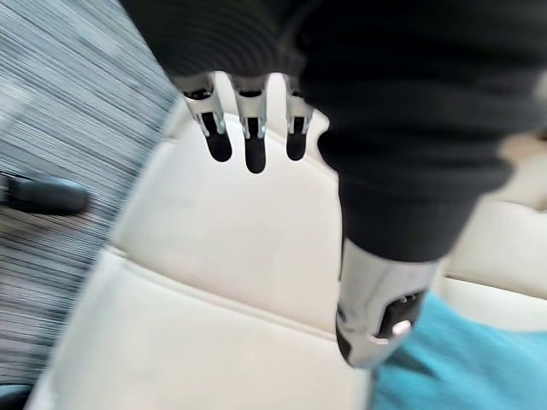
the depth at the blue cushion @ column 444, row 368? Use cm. Its depth is about 30.9 cm.
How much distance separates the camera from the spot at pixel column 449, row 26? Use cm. Depth: 4.1 cm.
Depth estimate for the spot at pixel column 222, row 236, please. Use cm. Looks like 26.8 cm.
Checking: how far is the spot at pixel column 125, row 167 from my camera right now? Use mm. It's roughly 562 mm from the lens.
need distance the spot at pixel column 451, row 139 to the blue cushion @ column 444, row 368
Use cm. Roughly 36.7 cm.
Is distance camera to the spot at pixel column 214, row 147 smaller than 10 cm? No.
